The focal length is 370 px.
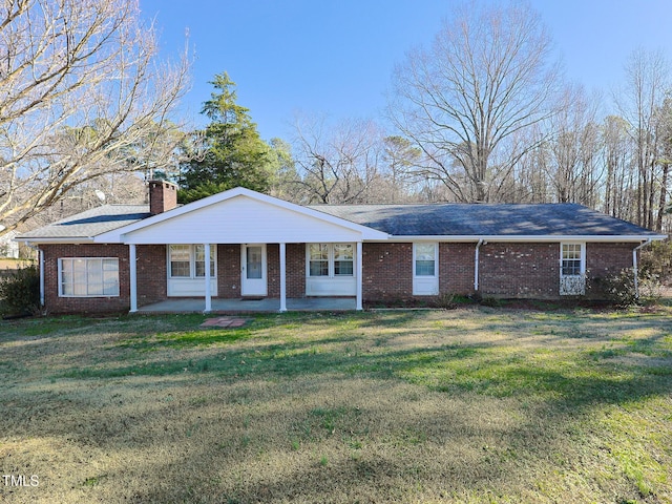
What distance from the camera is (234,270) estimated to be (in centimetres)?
1338

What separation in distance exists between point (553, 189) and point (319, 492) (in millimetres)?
30781

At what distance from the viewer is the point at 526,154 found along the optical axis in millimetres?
28844

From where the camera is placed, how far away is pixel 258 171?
2961cm

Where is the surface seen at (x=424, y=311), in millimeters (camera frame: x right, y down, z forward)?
(2748, 1837, 11461)

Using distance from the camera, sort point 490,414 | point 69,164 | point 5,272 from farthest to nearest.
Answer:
point 5,272 → point 69,164 → point 490,414

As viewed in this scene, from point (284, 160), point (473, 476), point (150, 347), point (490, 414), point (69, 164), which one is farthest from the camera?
point (284, 160)

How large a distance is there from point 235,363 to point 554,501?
4.95 meters

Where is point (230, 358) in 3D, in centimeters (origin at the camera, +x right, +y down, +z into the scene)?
(-193, 195, 677)

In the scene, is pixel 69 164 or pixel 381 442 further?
pixel 69 164

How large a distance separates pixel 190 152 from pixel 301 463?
21.8 ft

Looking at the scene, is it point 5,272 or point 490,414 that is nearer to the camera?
point 490,414

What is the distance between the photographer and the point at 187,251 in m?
13.4

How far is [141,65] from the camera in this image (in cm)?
574

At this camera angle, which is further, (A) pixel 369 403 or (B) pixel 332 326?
(B) pixel 332 326

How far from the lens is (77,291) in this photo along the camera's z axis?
12.7 meters

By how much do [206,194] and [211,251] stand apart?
47.9ft

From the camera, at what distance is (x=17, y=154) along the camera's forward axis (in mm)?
5660

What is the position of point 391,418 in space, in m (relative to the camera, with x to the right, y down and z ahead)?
(0.64, 1.92, 4.27)

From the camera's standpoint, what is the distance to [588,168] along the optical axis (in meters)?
26.8

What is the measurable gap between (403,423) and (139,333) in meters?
7.40

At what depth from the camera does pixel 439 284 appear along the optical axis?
12984mm

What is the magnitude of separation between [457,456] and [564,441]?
1.20 metres
